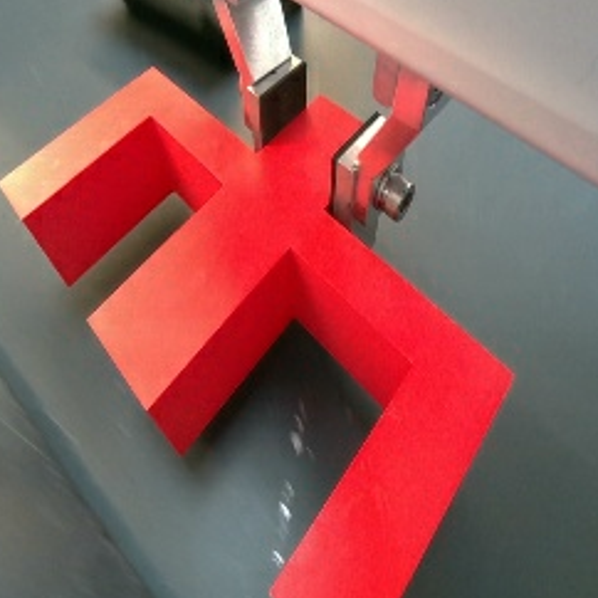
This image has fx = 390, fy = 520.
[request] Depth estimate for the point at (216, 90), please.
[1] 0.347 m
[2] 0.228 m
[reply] 2
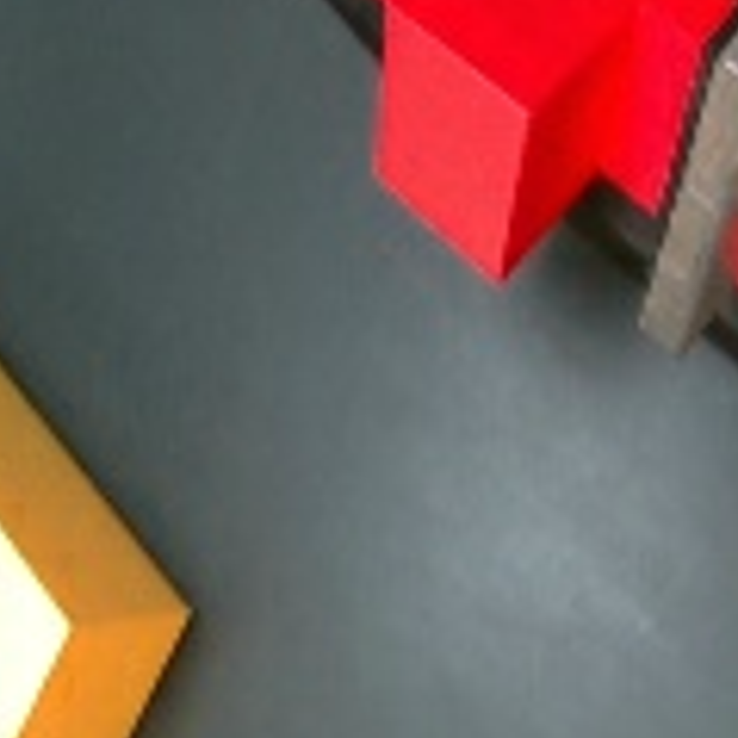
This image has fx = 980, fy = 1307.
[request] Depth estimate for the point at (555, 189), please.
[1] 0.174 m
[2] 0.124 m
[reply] 1
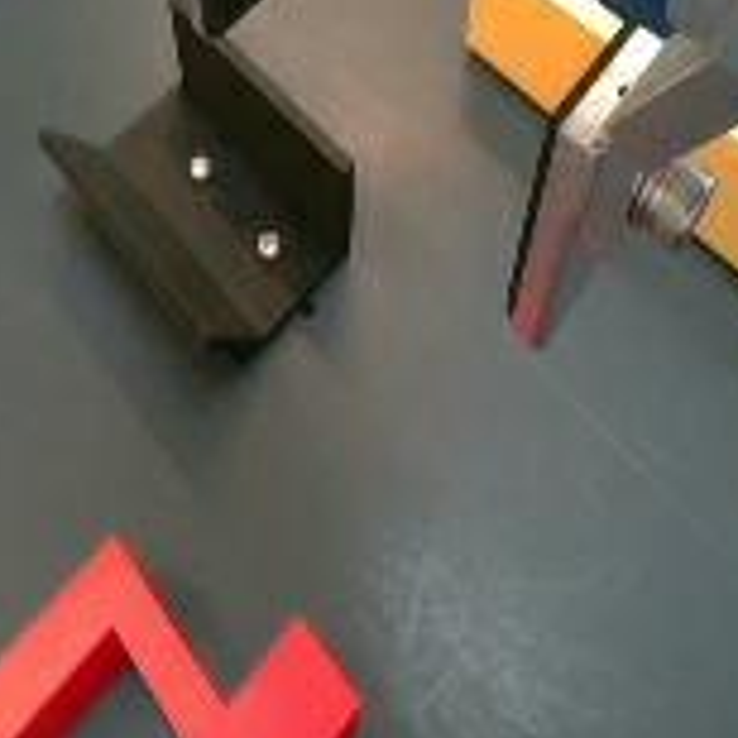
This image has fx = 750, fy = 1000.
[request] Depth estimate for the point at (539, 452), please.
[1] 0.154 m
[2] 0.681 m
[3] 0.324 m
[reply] 3
